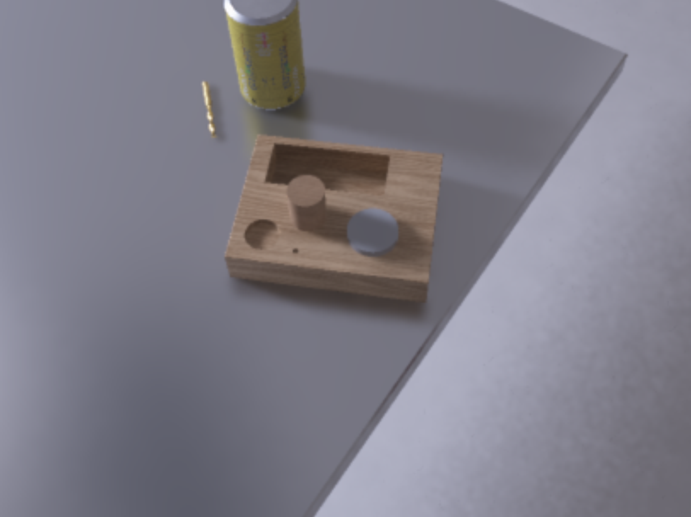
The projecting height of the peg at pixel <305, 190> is 3.8 cm.
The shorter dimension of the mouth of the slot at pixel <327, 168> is 4.5 cm.
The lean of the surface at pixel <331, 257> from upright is 90°.
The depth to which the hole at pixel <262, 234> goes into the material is 0.7 cm.
